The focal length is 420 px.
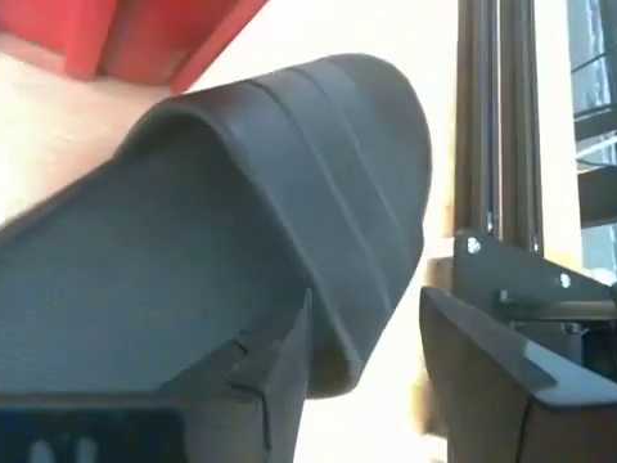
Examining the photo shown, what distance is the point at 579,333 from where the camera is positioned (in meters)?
0.183

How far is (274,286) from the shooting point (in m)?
0.136

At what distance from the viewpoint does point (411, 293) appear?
239 millimetres

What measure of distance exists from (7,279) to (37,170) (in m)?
0.054

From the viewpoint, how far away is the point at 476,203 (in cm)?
26.2

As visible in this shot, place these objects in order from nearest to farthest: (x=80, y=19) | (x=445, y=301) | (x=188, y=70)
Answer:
(x=445, y=301) → (x=80, y=19) → (x=188, y=70)

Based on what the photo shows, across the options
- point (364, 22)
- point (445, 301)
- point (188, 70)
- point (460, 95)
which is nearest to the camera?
point (445, 301)

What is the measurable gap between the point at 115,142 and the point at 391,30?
0.188m

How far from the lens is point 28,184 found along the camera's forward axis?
0.149 meters

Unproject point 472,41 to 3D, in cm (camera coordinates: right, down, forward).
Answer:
(12.5, -14.4, 30.8)

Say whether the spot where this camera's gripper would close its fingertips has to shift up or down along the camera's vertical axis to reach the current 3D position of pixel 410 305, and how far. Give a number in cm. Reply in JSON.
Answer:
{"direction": "down", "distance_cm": 2.4}

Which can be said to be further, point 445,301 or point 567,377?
point 445,301

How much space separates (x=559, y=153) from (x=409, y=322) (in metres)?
0.243

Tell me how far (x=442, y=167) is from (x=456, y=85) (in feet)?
0.226

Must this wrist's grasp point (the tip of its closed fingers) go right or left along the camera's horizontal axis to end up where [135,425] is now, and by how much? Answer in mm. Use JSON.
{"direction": "left", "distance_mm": 32}

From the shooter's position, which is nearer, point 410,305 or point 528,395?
point 528,395

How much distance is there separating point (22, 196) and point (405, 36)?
0.770ft

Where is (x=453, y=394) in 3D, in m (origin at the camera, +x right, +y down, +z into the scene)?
(0.029, 0.033, 0.082)

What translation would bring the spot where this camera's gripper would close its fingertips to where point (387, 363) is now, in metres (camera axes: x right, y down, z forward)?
(0.025, 0.052, 0.112)

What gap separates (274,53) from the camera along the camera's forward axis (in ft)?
0.699

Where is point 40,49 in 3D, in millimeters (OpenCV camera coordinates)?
(-97, -66, 156)

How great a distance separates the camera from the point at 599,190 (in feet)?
1.735

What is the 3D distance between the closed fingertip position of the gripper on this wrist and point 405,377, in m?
0.137

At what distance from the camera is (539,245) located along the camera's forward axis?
0.951ft

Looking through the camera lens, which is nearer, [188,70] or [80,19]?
[80,19]

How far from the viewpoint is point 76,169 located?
0.157 meters

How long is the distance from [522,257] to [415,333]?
0.098 m
